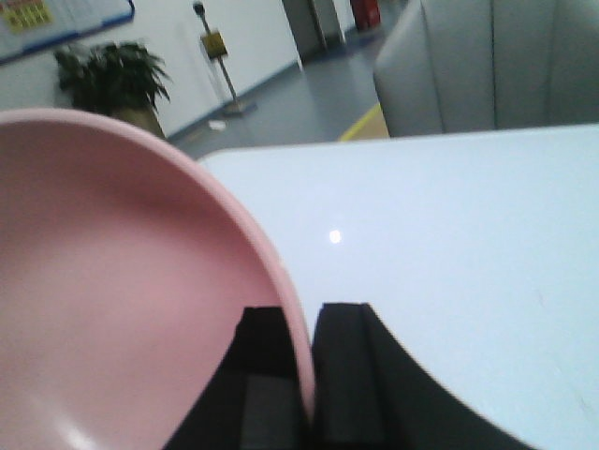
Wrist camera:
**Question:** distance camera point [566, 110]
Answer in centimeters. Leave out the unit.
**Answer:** 89.6

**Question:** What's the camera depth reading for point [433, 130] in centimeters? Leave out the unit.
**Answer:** 107.5

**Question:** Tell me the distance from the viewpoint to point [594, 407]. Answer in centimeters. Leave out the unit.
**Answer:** 26.9

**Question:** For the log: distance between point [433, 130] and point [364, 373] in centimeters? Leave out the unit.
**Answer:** 105.9

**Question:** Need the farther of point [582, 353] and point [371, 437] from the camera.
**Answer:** point [582, 353]

